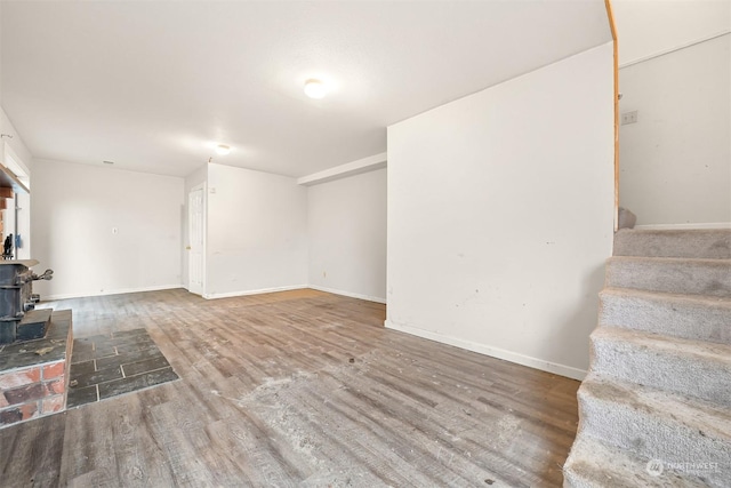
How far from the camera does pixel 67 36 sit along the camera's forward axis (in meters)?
2.06

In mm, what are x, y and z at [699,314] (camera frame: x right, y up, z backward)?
(1696, -359, -1458)

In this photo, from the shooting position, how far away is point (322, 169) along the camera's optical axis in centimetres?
596

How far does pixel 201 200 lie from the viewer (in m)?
5.58

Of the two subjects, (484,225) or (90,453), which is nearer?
(90,453)

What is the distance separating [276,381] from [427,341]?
1.66 metres

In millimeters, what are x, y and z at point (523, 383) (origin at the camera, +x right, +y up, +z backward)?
(1225, -1079, -2225)

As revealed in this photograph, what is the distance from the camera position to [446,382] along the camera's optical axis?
2.24 metres

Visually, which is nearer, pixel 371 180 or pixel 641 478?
pixel 641 478

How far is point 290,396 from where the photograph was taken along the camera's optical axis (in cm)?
205

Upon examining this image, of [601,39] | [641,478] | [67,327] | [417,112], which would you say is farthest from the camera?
[417,112]

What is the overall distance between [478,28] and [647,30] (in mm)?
2207

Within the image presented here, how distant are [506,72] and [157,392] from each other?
3.81 m

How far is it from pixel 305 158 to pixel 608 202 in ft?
14.3

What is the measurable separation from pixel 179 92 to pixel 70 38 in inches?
32.5

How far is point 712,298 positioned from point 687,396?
667 mm

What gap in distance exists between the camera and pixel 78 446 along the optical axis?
1.53 m

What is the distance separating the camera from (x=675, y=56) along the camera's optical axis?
266 cm

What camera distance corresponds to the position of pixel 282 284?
652 cm

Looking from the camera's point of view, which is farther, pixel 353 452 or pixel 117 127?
pixel 117 127

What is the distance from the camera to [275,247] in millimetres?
6406

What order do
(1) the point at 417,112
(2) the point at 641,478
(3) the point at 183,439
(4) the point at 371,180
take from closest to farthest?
1. (2) the point at 641,478
2. (3) the point at 183,439
3. (1) the point at 417,112
4. (4) the point at 371,180

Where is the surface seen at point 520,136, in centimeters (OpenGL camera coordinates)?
(139, 97, -258)
